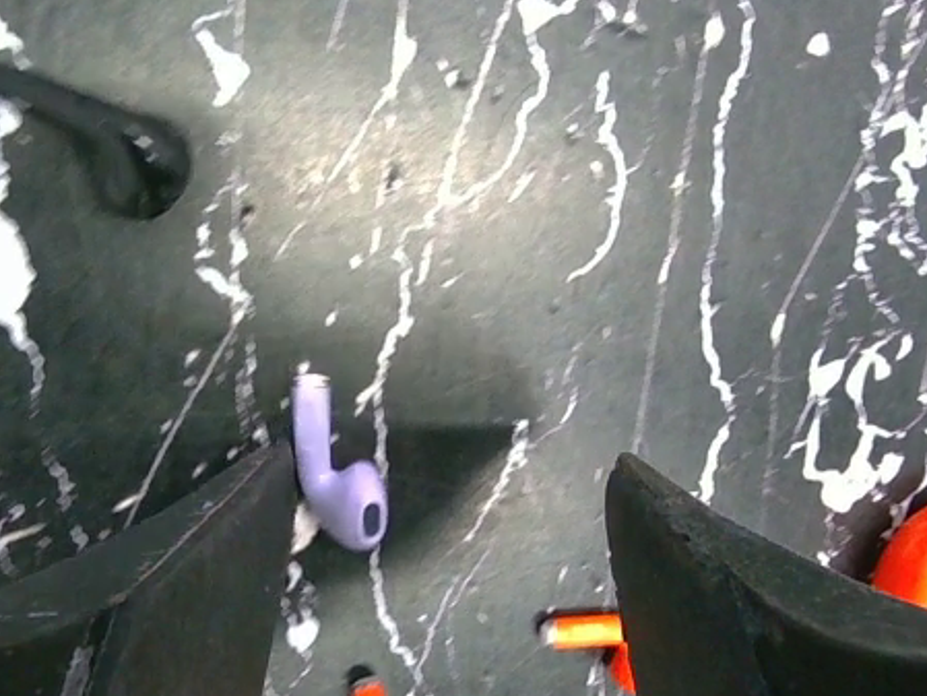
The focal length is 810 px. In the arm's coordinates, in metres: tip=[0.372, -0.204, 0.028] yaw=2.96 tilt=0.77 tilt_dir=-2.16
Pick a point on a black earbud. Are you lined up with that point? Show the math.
Black earbud: pixel (137, 153)
Going straight down, the gripper lands at: (425, 450)
Error right in the picture ≈ -0.050 m
Error up in the picture ≈ 0.055 m
Picture right, in the arm's axes = (cos(yaw), sin(yaw)) = (cos(2.96), sin(2.96)) = (-0.984, 0.181)
Picture up, in the arm's axes = (-sin(yaw), cos(yaw)) = (-0.181, -0.984)
Move = error right · picture right + error up · picture up = -0.050 · (-0.984, 0.181) + 0.055 · (-0.181, -0.984) = (0.039, -0.063) m
Target = tip + move = (0.372, -0.204) + (0.039, -0.063) = (0.411, -0.267) m
Length of the move = √(0.039² + (-0.063)²) = 0.074 m
Lined up (within 0.02 m)? 0.074 ≥ 0.02, so no
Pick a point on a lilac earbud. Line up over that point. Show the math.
Lilac earbud: pixel (349, 502)
Going straight down, the gripper lands at: (425, 450)
Error right in the picture ≈ -0.018 m
Error up in the picture ≈ -0.004 m
Picture right, in the arm's axes = (cos(yaw), sin(yaw)) = (cos(2.96), sin(2.96)) = (-0.984, 0.181)
Picture up, in the arm's axes = (-sin(yaw), cos(yaw)) = (-0.181, -0.984)
Move = error right · picture right + error up · picture up = -0.018 · (-0.984, 0.181) + (-0.004) · (-0.181, -0.984) = (0.018, 0.001) m
Target = tip + move = (0.372, -0.204) + (0.018, 0.001) = (0.390, -0.203) m
Length of the move = √(0.018² + 0.001²) = 0.018 m
Lined up already (within 0.02 m)? 0.018 < 0.02, so yes
